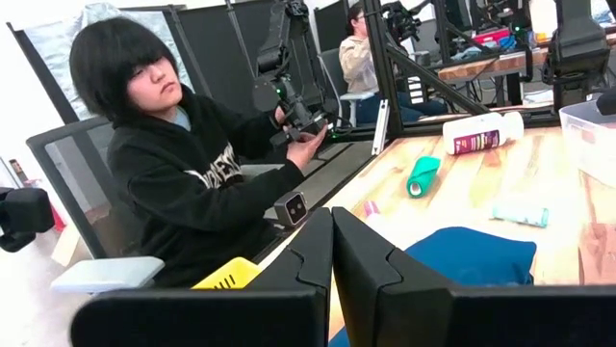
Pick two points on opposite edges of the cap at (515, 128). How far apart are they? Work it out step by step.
Physical size ≈ 5.3 cm
Edges: (511, 112), (518, 139)
Size in pixels = √((518 - 511)² + (139 - 112)²) = 28 px
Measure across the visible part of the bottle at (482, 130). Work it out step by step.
Physical size ≈ 6.5 cm
Edges: (480, 116), (486, 149)
Size in pixels = √((486 - 480)² + (149 - 116)²) = 34 px
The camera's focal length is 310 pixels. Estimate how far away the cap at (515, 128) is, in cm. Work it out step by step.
Depth = focal length × physical size / size in pixels = 310 × 5.3 / 28 = 58.7 cm
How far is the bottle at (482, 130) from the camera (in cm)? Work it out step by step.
Depth = focal length × physical size / size in pixels = 310 × 6.5 / 34 = 59.3 cm
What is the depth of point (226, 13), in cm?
277.8
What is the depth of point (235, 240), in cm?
70.3
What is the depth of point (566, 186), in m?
0.427
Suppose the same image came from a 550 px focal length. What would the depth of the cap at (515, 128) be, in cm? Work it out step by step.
Depth = focal length × physical size / size in pixels = 550 × 5.3 / 28 = 104.1 cm
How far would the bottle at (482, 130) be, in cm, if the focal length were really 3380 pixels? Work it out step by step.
Depth = focal length × physical size / size in pixels = 3380 × 6.5 / 34 = 646.2 cm
